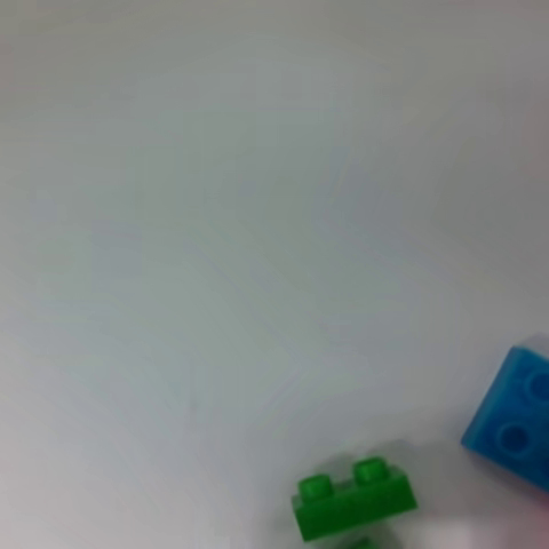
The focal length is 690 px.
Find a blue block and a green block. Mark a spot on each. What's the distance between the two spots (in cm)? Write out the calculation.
Blue block: pixel (514, 418), depth ≈ 18.1 cm
Green block: pixel (355, 498), depth ≈ 17.9 cm
Difference in the image plane ≈ 4.6 cm
Depth difference = 18.1 − 17.9 = 0.2 cm
Total distance = √(difference in the image plane² + depth difference²) = √(4.6² + 0.2²) = 4.6 cm
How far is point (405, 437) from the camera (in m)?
0.19
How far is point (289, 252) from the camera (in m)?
0.20
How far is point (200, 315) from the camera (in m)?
0.20
